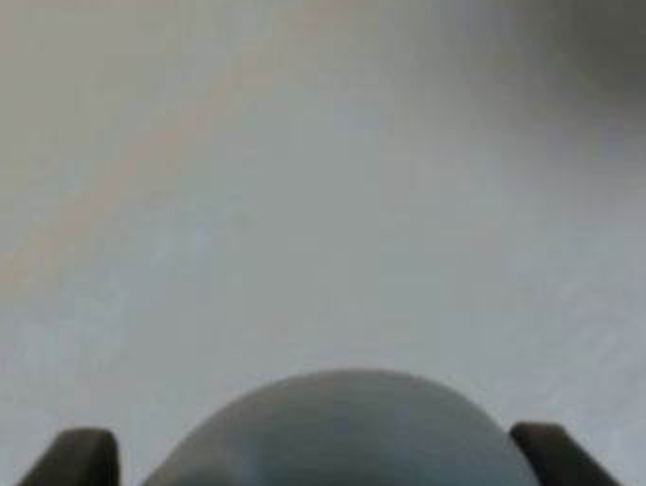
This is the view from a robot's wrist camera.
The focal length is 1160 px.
1. Give me the depth of the spot at pixel x=340, y=145.
I'd estimate 22.2 centimetres.
2. Check: the spot at pixel x=521, y=147 nearer than 50 centimetres to camera? Yes or no?
yes
3. Depth estimate for the spot at pixel x=416, y=202, please.
22.4 centimetres or so.
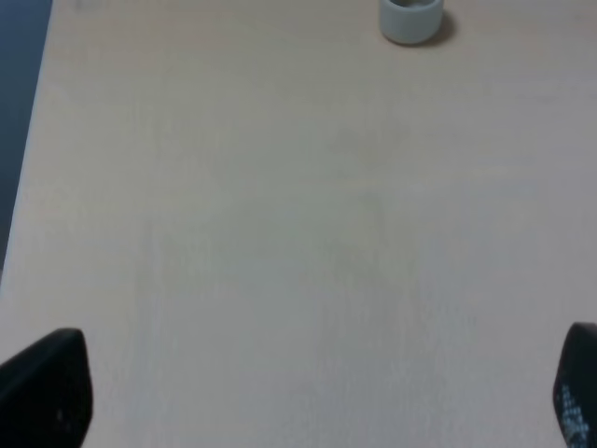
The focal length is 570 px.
4. Give me the depth of the spot at pixel x=99, y=19.
I'd estimate 60.9 centimetres.
5. Check: the spot at pixel x=546, y=169 nearer than 100 centimetres to camera? Yes or no?
yes
6. Depth estimate for the spot at pixel x=356, y=73, please.
52.3 centimetres or so.
